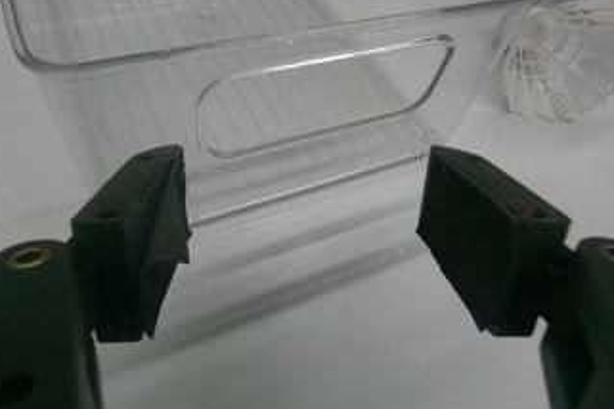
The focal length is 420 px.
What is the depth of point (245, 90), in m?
0.206
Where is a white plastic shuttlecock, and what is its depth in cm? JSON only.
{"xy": [572, 60], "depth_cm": 22.7}
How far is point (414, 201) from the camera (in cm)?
18.2
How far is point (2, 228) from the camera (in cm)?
15.0
